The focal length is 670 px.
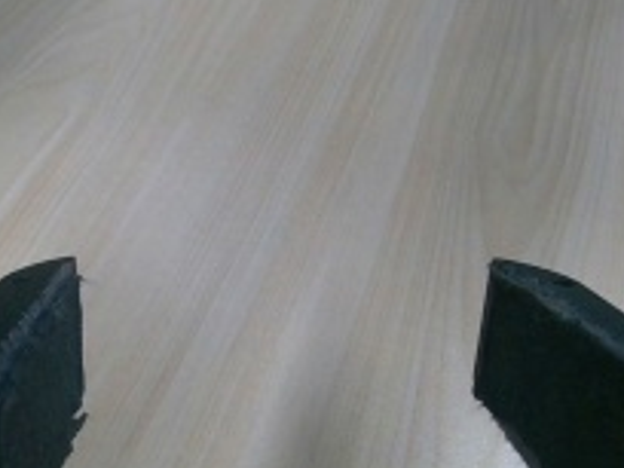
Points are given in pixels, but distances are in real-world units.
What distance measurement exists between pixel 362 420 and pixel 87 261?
96 millimetres

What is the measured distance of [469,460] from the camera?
0.175 metres

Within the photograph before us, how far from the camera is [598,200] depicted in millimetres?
237

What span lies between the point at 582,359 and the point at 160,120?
0.631ft

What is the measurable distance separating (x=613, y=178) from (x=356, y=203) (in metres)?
0.090

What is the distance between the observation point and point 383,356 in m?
0.191

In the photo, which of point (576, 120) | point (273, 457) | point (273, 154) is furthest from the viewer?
point (576, 120)

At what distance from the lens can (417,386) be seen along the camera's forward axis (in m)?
0.186

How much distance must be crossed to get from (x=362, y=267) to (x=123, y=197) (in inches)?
3.26

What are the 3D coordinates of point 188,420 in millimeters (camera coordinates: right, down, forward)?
(-33, 50, 173)

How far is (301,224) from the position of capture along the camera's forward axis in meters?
0.219

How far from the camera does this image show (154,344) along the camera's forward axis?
0.612 ft

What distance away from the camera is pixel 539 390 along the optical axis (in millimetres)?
92

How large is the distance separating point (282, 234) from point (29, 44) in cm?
14.4

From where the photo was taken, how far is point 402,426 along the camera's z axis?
178mm

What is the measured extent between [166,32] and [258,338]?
0.498 ft

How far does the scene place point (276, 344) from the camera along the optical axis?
19.0 centimetres

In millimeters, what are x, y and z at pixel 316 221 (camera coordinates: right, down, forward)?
(1, -4, 220)

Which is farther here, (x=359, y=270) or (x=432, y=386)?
(x=359, y=270)

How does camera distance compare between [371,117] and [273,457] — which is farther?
[371,117]

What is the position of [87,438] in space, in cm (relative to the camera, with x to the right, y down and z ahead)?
(-5.9, 5.4, 16.7)

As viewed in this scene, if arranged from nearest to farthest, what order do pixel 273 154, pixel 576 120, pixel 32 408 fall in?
pixel 32 408, pixel 273 154, pixel 576 120

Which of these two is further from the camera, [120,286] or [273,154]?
[273,154]
